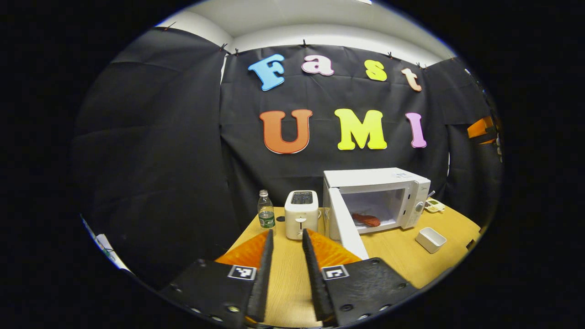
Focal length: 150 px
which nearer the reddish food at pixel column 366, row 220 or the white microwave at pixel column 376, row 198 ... The reddish food
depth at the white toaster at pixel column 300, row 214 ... 457 millimetres
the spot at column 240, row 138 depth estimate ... 810 millimetres
